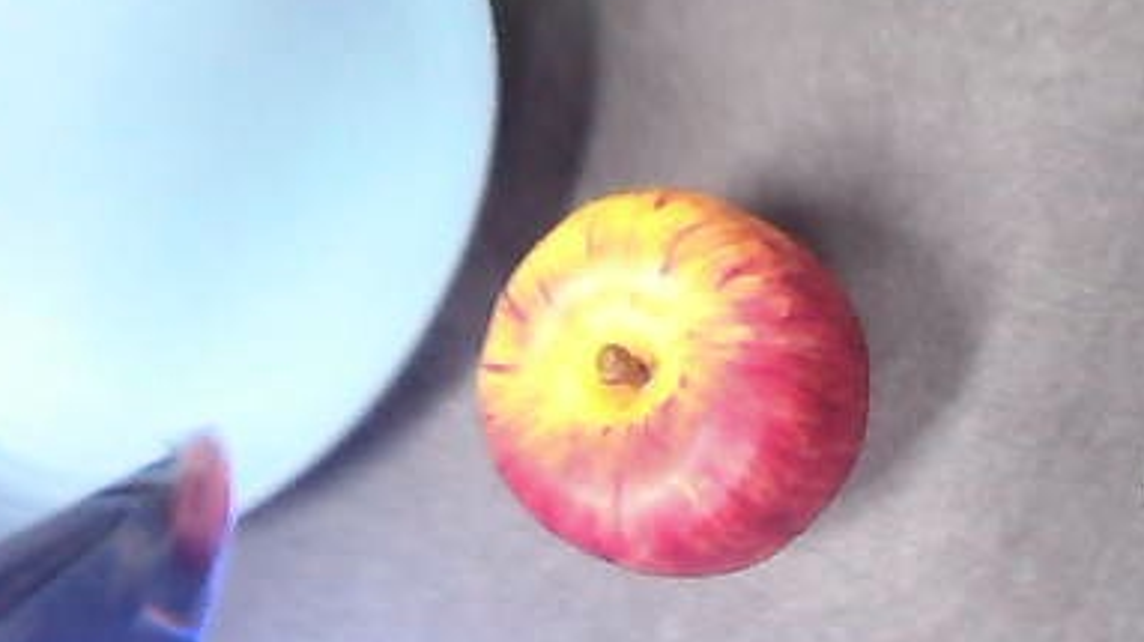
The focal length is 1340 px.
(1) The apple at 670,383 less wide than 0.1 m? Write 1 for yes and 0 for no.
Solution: 1
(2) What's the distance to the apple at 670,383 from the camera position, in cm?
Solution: around 22.6 cm
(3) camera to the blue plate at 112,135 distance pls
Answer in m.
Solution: around 0.342 m
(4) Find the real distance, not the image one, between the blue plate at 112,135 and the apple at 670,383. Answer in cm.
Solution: around 19.1 cm
